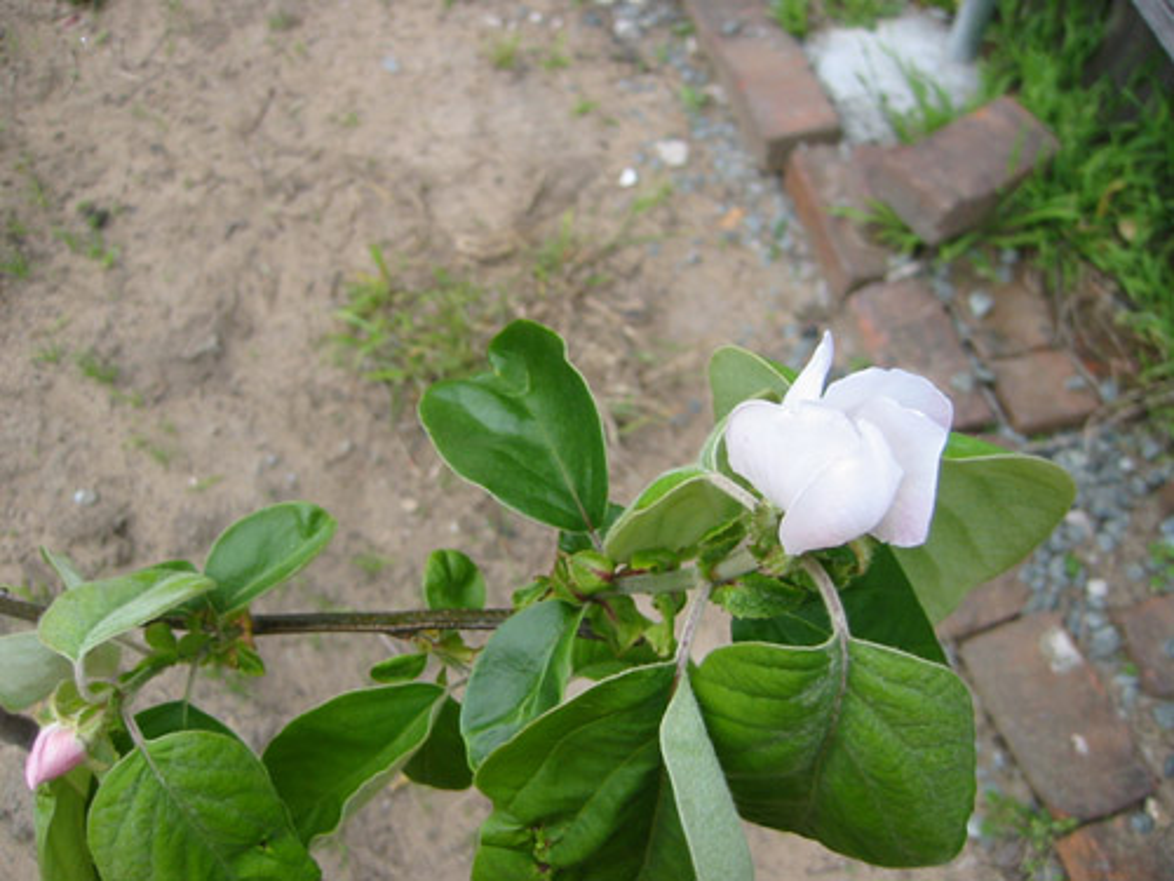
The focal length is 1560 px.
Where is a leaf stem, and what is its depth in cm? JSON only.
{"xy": [691, 626], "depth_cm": 34.0}
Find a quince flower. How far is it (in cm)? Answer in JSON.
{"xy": [846, 454], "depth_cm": 29.8}
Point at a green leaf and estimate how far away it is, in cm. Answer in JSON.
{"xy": [844, 745], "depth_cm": 33.1}
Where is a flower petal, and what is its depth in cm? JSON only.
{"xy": [914, 463], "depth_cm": 30.3}
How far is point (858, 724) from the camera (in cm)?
32.9
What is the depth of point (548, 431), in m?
0.42
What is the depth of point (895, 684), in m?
0.32
